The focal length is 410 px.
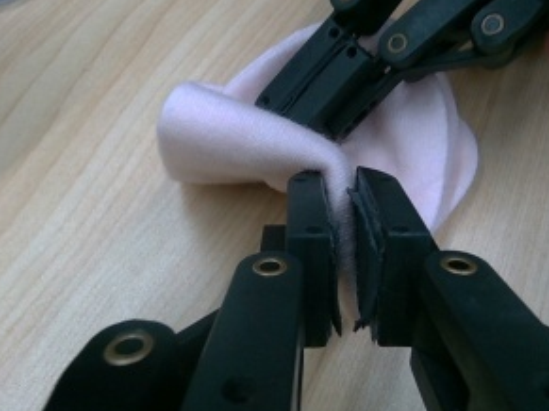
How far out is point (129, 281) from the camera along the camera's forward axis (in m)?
0.126

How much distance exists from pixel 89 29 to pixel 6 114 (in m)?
0.052

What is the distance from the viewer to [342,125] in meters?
0.108

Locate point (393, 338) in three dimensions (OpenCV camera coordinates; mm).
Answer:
(23, 26, 78)

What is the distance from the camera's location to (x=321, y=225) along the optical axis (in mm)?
75

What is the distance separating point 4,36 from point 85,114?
0.196ft

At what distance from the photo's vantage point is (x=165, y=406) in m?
0.056

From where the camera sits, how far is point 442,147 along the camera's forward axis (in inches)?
4.50

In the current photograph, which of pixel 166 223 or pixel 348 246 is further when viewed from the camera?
pixel 166 223

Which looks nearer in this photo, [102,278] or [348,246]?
[348,246]

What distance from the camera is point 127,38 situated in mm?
179

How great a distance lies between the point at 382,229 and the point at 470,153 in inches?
3.42

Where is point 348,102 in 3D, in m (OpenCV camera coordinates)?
(0.020, -0.028, 0.111)

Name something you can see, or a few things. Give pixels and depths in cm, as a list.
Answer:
- cloth [221,136]: 9.0 cm

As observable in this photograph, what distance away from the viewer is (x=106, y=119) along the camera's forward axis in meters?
0.157

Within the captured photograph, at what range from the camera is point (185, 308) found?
0.398ft

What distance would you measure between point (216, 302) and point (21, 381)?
0.176 feet

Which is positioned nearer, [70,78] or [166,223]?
[166,223]
